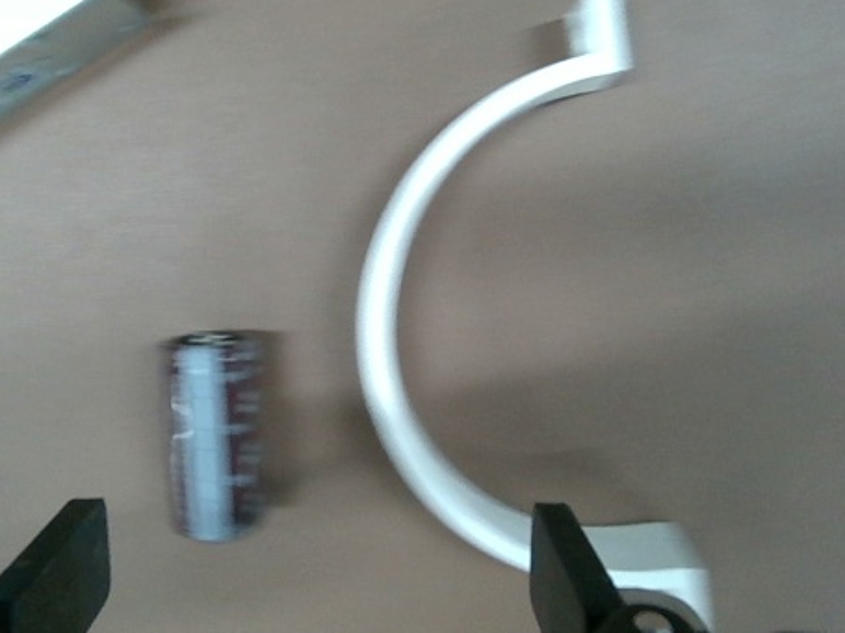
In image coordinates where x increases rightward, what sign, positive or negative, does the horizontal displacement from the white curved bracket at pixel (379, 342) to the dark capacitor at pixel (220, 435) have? negative
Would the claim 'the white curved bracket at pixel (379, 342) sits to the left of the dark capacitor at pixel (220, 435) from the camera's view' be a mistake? yes
